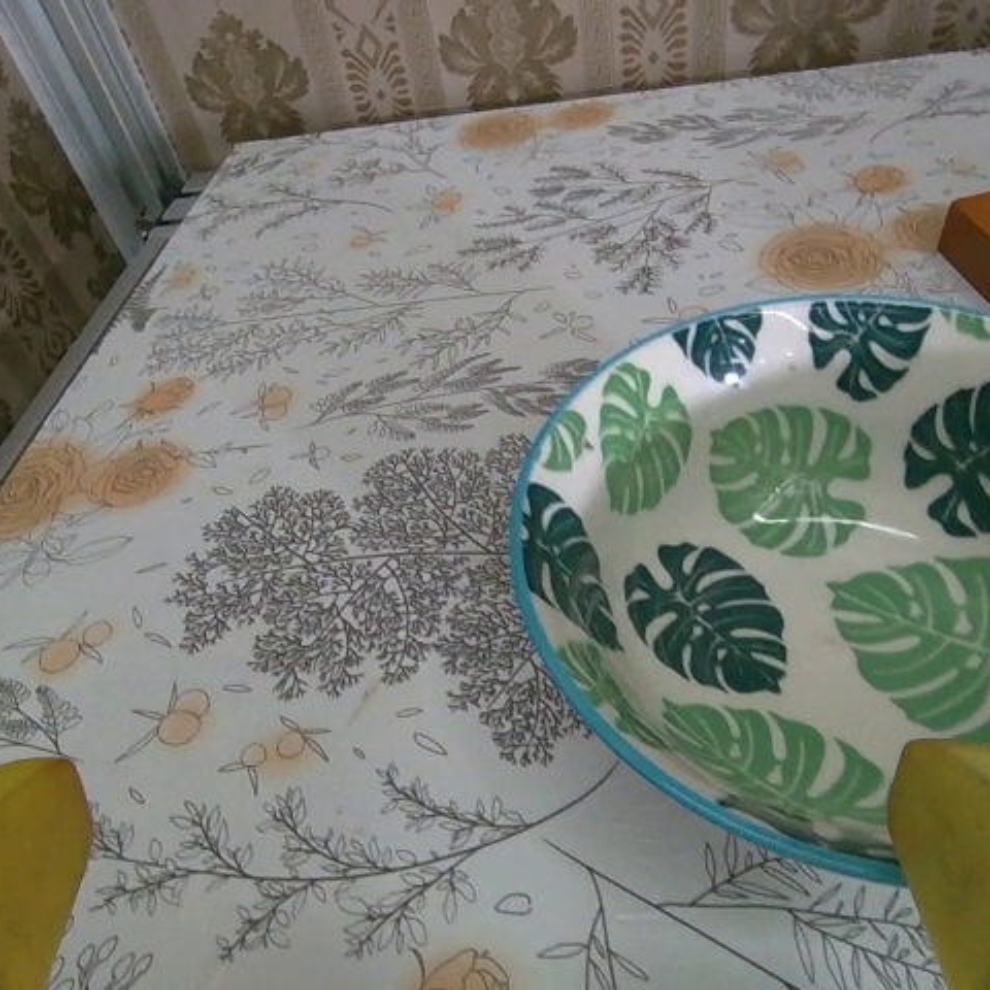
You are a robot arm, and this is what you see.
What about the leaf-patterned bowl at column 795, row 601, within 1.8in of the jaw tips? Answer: No
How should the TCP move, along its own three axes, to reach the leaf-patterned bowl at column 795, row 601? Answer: Right 2.7in; down 1.0in; forward 3.2in
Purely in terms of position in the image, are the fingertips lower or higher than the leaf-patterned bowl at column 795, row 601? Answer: Lower
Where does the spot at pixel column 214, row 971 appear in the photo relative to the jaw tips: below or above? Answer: Below
